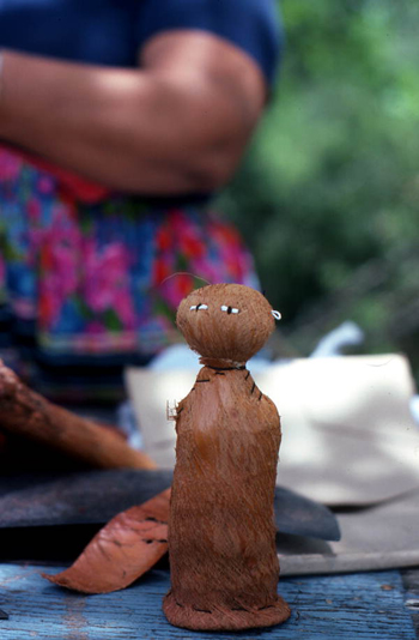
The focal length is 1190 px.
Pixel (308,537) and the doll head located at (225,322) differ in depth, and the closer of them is the doll head located at (225,322).
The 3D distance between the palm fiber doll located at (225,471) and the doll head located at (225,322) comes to 85 mm.
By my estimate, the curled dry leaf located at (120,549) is 746 mm from the camera.
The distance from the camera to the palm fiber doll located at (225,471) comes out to 685 mm.
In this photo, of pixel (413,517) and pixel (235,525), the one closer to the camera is pixel (235,525).
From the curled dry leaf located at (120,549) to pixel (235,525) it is 97 mm.
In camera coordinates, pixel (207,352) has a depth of 695 mm.
